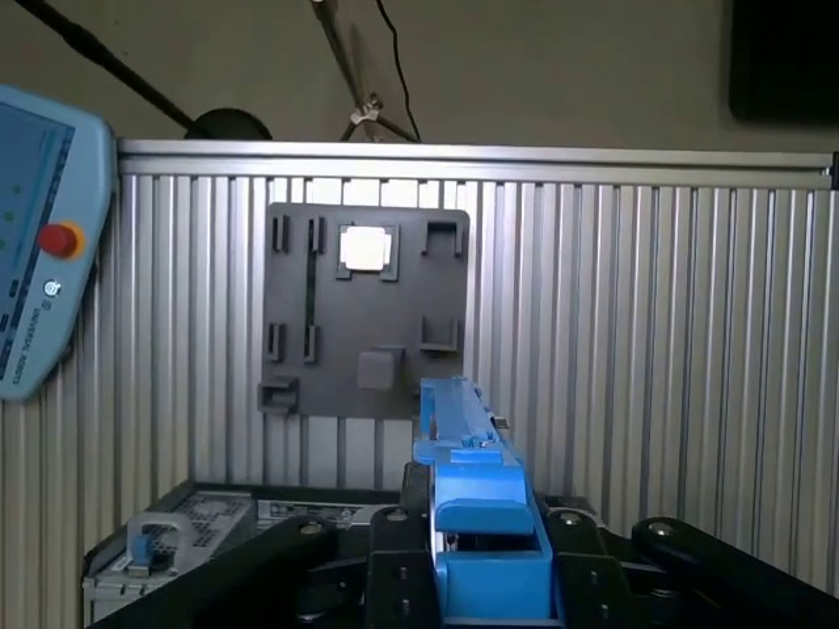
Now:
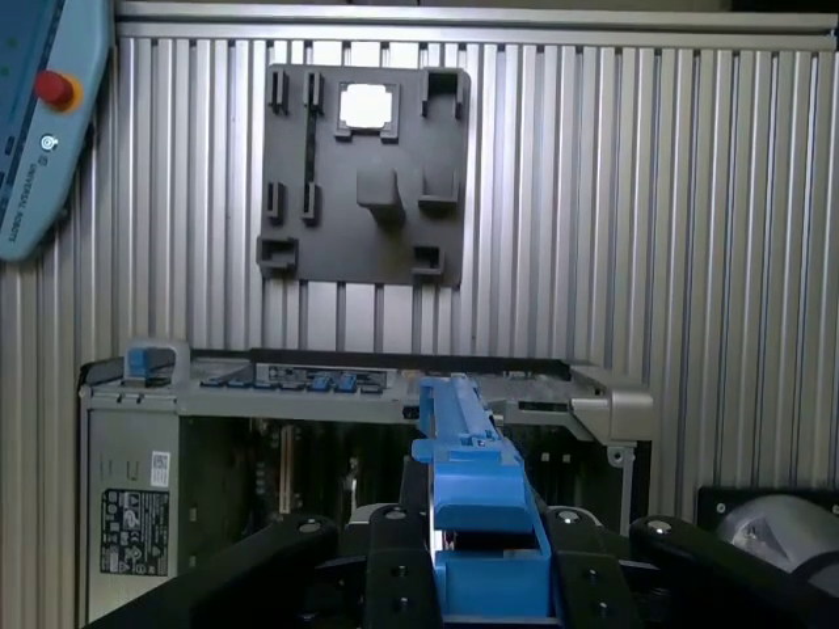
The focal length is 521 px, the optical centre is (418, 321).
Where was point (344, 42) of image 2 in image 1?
[343, 179]
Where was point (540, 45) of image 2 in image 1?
[539, 182]
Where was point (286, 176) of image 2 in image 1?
[286, 316]
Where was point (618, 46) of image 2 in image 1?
[616, 184]
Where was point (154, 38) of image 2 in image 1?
[155, 175]
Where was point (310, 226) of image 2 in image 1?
[310, 364]
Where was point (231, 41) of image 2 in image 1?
[231, 178]
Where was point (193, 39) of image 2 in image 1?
[194, 176]
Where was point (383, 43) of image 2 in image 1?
[382, 180]
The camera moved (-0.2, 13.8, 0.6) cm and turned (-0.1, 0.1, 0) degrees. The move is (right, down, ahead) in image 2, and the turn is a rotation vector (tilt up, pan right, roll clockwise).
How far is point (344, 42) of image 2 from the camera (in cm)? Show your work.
Same point in image 1: (343, 179)
Lens distortion: small
With the camera's turn undone = (343, 179) rotated by (0.1, -0.1, 0) degrees = (342, 178)
Shift in y = 178 - 42 = 136 px
Pixels from centre = 178 - 321 = -143 px
Depth = (focal length × move down - pixels from centre × move ahead) / shift = (521 × 13.8 - (-143) × 0.6) / 136 = (7189.8 - (-85.8)) / 136 = 7275.6 / 136 = 53.5 cm
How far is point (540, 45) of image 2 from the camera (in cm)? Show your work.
Same point in image 1: (539, 182)
Lens distortion: small
With the camera's turn undone = (539, 182) rotated by (0.1, -0.1, 0) degrees = (538, 181)
Shift in y = 181 - 45 = 136 px
Pixels from centre = 181 - 321 = -140 px
Depth = (focal length × move down - pixels from centre × move ahead) / shift = (521 × 13.8 - (-140) × 0.6) / 136 = (7189.8 - (-84)) / 136 = 7273.8 / 136 = 53.5 cm
